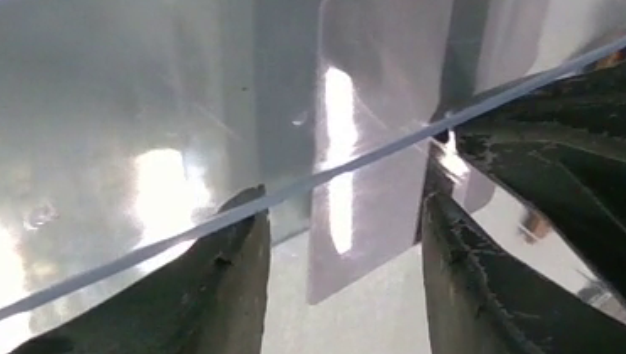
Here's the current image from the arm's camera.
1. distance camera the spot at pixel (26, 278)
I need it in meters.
Roughly 0.150 meters from the viewpoint.
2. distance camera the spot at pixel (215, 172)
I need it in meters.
Roughly 0.166 meters from the viewpoint.
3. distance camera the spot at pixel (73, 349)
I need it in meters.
Roughly 0.072 meters from the viewpoint.
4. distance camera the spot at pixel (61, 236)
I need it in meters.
Roughly 0.150 meters from the viewpoint.
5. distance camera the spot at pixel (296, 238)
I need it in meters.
Roughly 0.197 meters from the viewpoint.
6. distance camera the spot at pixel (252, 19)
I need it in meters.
Roughly 0.147 meters from the viewpoint.
